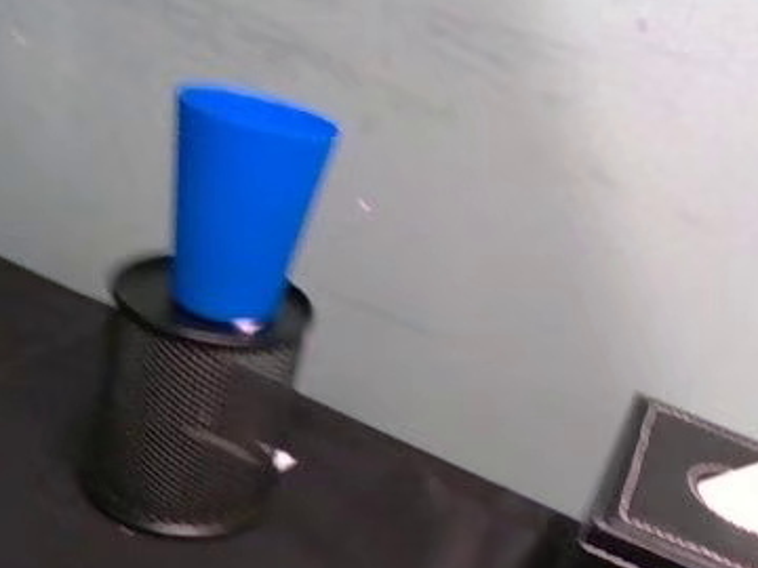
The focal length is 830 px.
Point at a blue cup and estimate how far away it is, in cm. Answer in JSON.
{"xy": [253, 150], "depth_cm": 29.5}
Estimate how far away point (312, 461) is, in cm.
43.0
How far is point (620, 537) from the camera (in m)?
0.276
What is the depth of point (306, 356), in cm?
80.6
